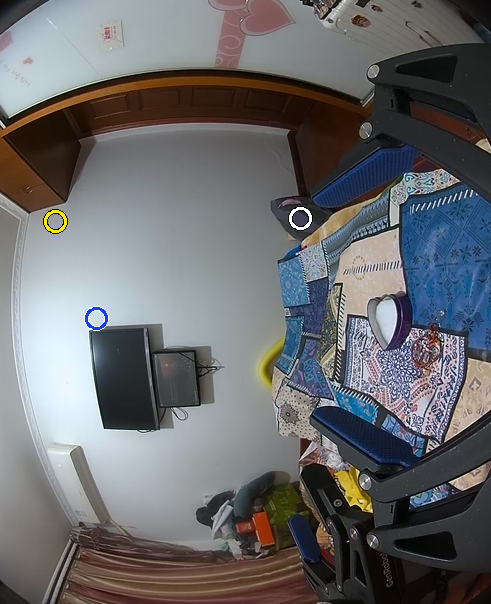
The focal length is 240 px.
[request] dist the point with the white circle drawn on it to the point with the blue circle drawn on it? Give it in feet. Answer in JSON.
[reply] {"value_ft": 5}
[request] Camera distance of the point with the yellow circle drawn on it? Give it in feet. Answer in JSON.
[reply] {"value_ft": 5}
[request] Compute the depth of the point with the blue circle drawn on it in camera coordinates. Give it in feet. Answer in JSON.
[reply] {"value_ft": 5}
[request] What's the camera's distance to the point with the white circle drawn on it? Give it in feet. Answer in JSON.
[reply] {"value_ft": 5}
